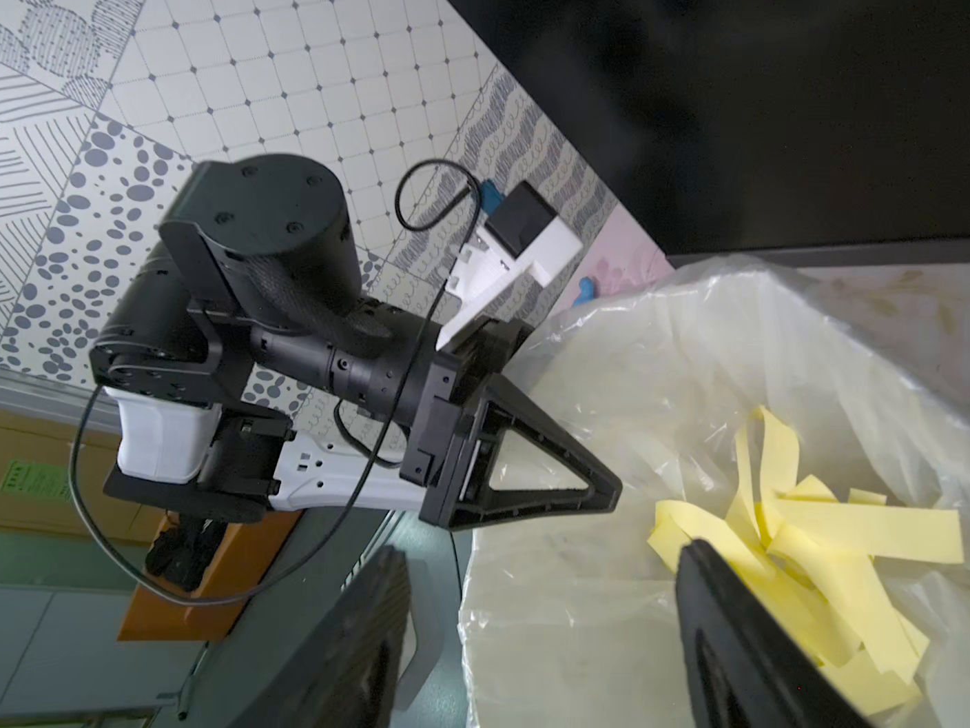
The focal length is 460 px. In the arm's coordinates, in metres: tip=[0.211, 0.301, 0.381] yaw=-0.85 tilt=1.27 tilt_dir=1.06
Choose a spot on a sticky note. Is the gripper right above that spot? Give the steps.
Sticky note: at (913, 533)
Spot straight below the gripper: (855, 640)
Error right in the image: about 0.038 m
Error up in the image: about 0.031 m
Image right, in the arm's axes = (cos(yaw), sin(yaw)) = (cos(-0.85), sin(-0.85)) = (0.660, -0.751)
Image up, in the arm's axes = (-sin(yaw), cos(yaw)) = (0.751, 0.660)
Move = error right * image right + error up * image up = 0.038 * (0.660, -0.751) + 0.031 * (0.751, 0.660) = (0.048, -0.008) m
New position = tip + move = (0.211, 0.301) + (0.048, -0.008) = (0.259, 0.293) m
Length of the move = sqrt(0.048^2 + (-0.008)^2) = 0.049 m
Lined up (within 0.02 m)? 0.049 >= 0.02, so no
